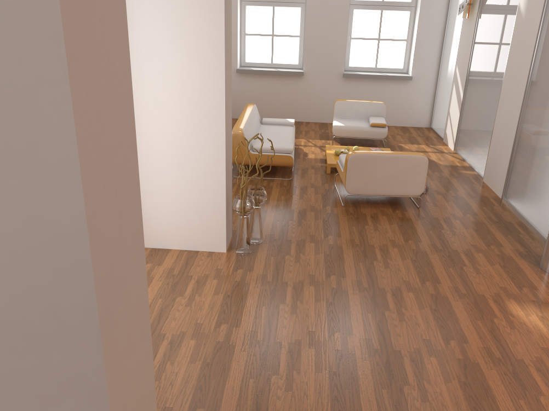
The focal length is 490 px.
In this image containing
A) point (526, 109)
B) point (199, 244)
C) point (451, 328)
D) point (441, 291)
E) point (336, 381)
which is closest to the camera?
point (336, 381)

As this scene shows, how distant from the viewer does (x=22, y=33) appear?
4.43 feet

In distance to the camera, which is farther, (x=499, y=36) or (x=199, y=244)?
(x=499, y=36)

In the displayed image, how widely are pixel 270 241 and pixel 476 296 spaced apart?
6.23 feet

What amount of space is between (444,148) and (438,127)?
109 centimetres

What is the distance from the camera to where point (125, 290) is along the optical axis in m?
1.94

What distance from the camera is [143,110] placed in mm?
4062

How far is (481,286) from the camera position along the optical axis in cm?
407

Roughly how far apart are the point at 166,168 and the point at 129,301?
2.39m

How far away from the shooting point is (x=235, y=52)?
9.57 meters

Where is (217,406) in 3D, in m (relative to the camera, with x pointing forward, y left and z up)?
(2.75, 0.32, -1.14)

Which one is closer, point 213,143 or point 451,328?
point 451,328

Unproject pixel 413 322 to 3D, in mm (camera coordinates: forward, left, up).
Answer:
(3566, -1021, -858)

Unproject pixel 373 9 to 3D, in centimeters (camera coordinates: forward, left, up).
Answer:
(939, -192, 380)

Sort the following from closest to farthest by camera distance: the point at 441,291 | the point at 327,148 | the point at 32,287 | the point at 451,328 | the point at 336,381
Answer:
the point at 32,287 < the point at 336,381 < the point at 451,328 < the point at 441,291 < the point at 327,148

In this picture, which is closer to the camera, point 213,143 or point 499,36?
point 213,143

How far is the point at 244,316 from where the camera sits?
11.7 feet

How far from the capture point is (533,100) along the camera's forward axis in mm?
5393

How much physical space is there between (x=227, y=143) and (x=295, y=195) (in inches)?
75.4

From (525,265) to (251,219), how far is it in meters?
2.55

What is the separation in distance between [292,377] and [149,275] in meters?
1.65

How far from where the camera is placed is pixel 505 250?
472cm

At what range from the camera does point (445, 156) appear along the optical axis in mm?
7847
